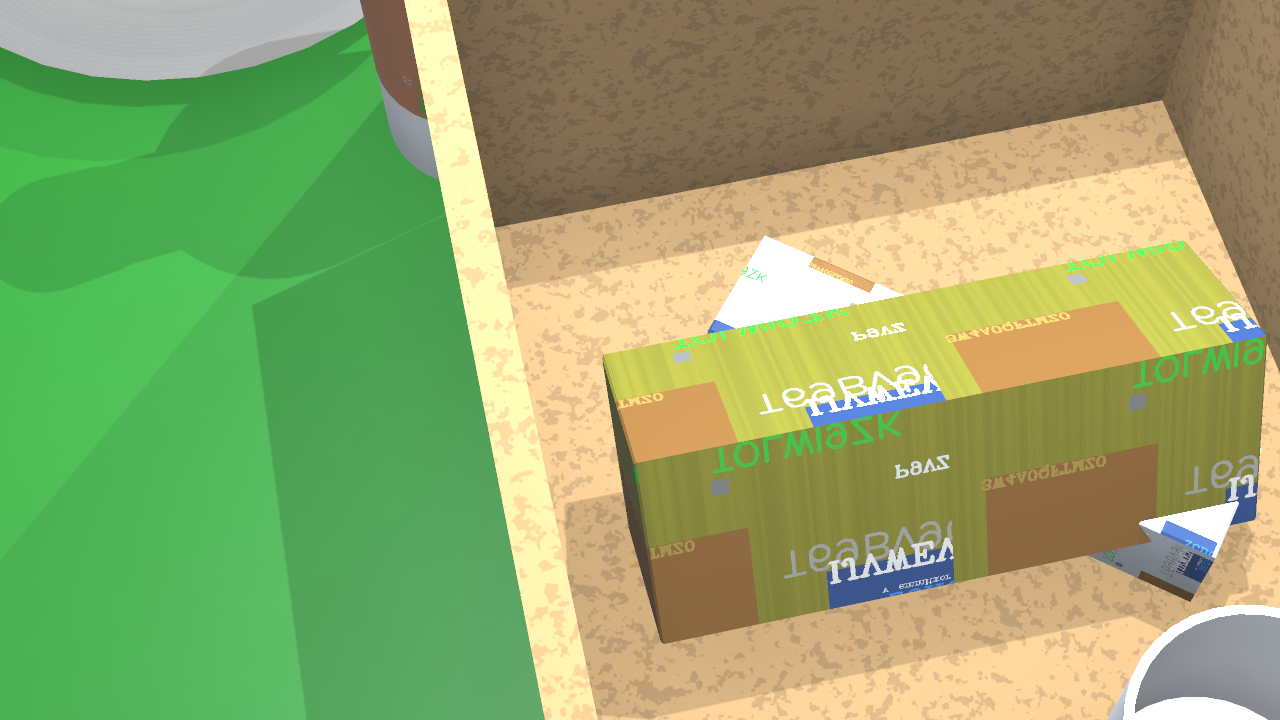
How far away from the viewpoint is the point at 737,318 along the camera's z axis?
68.4 cm

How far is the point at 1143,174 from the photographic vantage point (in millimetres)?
756

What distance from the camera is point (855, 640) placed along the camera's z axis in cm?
66.5

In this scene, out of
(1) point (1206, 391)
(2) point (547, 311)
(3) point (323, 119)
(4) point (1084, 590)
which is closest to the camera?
(1) point (1206, 391)

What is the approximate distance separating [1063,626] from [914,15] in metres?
0.22

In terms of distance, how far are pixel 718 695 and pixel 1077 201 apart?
9.64 inches

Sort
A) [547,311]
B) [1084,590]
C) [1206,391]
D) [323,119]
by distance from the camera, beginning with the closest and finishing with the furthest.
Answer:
[1206,391]
[1084,590]
[547,311]
[323,119]

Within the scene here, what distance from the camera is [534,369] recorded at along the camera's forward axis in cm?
72.0

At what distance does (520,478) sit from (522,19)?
200mm

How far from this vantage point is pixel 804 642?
665 millimetres

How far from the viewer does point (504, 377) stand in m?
0.53

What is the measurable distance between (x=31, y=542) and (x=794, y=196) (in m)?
0.31

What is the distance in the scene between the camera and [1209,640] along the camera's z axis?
0.60m

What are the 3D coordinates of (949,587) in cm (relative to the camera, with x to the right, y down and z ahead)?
(10.7, 7.9, 67.3)

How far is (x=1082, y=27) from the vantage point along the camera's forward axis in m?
0.72

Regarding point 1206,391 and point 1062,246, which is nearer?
point 1206,391

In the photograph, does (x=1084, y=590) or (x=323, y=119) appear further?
(x=323, y=119)

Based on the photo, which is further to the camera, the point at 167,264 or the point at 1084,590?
the point at 167,264

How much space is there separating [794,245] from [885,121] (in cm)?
5.9

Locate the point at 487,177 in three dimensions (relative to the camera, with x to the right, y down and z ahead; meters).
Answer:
(-0.057, -0.068, 0.722)

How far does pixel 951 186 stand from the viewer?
75.6 cm

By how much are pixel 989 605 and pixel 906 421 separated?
0.330 feet

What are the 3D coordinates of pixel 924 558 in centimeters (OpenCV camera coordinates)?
(9.3, 6.5, 63.4)
